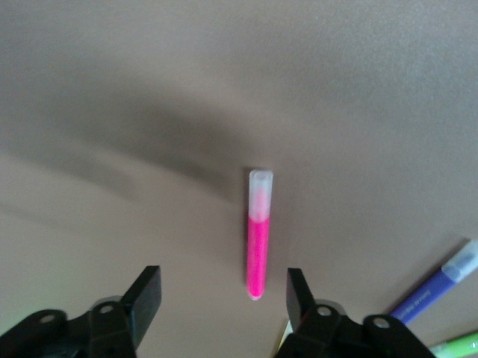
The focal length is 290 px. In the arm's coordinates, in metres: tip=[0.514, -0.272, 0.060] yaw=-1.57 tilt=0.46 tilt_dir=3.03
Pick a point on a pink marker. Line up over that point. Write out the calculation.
Pink marker: at (258, 237)
Spot straight below the gripper: (231, 218)
Error right in the image ≈ 0.021 m
Error up in the image ≈ -0.014 m
Image right, in the arm's axes = (cos(yaw), sin(yaw)) = (cos(-1.57), sin(-1.57)) = (0.001, -1.000)
Image up, in the arm's axes = (-sin(yaw), cos(yaw)) = (1.000, 0.001)
Move = error right · image right + error up · image up = 0.021 · (0.001, -1.000) + (-0.014) · (1.000, 0.001) = (-0.014, -0.021) m
Target = tip + move = (0.514, -0.272) + (-0.014, -0.021) = (0.500, -0.293) m
Length of the move = √((-0.014)² + (-0.021)²) = 0.025 m
Already lined up (within 0.02 m)? 0.025 ≥ 0.02, so no
